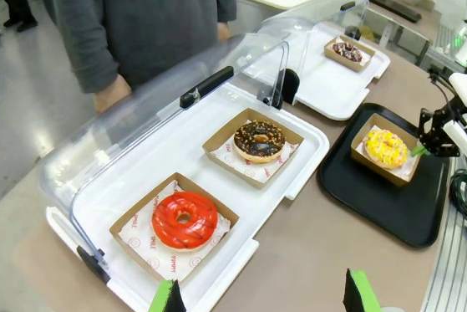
Would the chocolate donut seen at [258, 140] go between two walls 5 cm apart? Return a boolean. false
